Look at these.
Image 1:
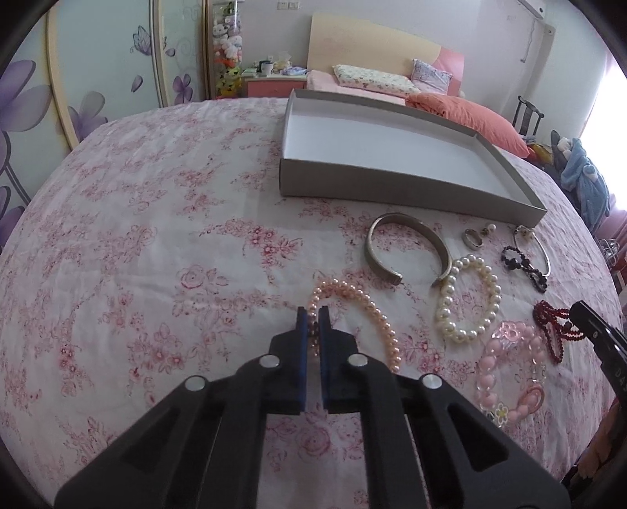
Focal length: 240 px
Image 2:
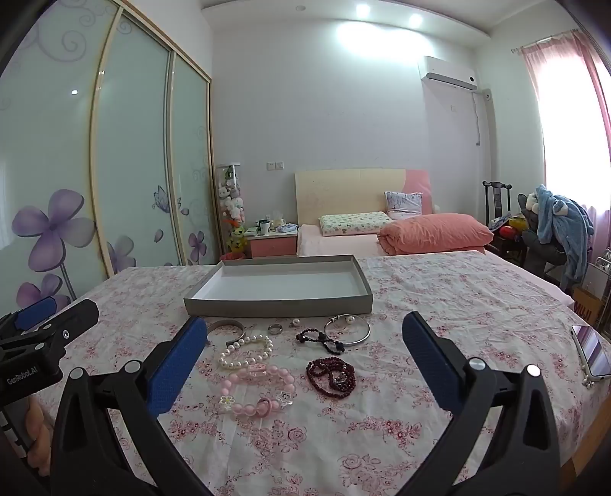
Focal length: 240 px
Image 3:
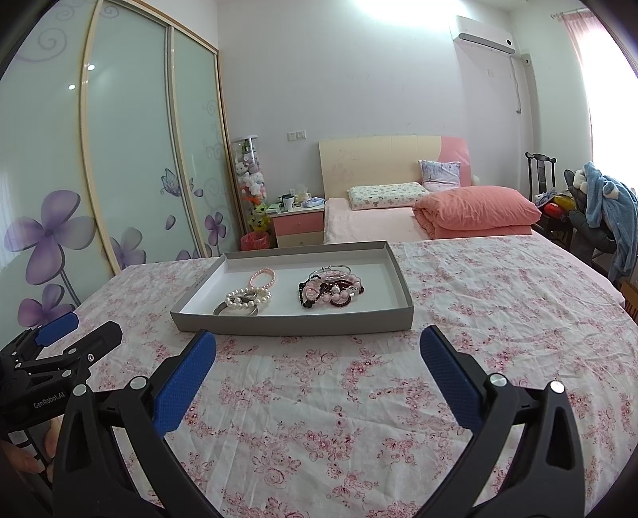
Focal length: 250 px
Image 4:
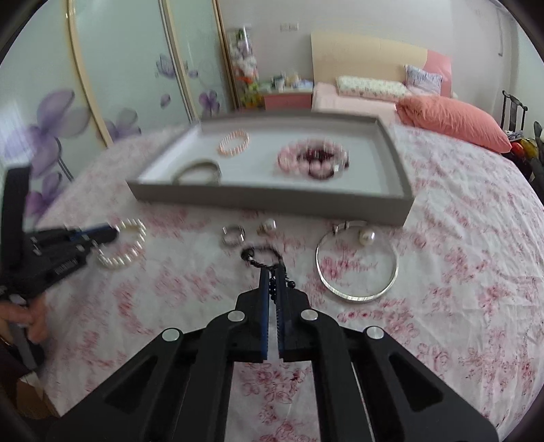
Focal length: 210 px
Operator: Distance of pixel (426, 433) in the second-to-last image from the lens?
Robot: 0.151 m.
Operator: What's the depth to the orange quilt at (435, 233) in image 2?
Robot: 1.225 m.
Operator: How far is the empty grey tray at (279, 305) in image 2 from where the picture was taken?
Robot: 0.363 m.
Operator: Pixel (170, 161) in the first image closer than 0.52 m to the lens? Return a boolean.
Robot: True
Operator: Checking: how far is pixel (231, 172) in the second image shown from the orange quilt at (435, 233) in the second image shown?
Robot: 1.887 m.
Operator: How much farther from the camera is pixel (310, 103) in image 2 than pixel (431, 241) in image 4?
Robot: 2.006 m.
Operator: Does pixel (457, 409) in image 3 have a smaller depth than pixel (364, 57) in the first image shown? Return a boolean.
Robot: True
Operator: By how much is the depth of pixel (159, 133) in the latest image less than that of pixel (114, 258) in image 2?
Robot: 0.486 m.
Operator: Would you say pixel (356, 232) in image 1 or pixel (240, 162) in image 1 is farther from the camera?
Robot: Pixel (240, 162) in image 1.
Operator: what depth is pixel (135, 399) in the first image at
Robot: 0.087 m.
